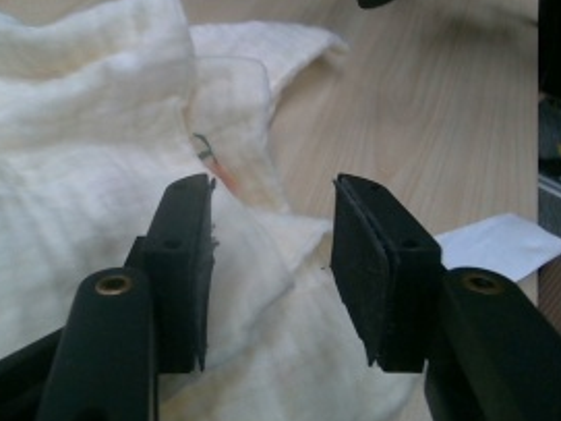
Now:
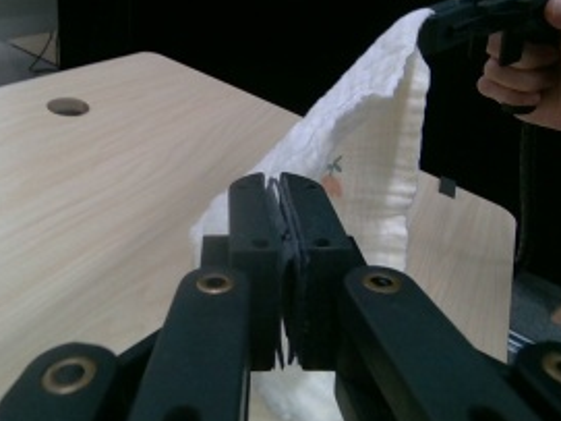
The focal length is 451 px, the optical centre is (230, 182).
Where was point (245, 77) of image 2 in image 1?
out of view
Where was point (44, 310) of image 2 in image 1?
out of view
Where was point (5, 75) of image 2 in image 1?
out of view
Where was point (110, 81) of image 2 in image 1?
out of view
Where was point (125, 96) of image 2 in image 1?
out of view
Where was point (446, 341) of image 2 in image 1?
on the gripper
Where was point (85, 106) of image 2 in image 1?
out of view
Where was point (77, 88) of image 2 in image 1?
out of view
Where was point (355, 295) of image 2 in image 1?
on the gripper
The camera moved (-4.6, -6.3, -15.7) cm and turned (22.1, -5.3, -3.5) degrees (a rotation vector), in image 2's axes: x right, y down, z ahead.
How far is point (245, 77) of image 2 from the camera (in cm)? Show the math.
Match in image 1: out of view, so can't triangulate
Estimated depth ≈ 139.9 cm
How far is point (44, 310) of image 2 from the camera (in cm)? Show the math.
Match in image 1: out of view, so can't triangulate
Estimated depth ≈ 30.7 cm
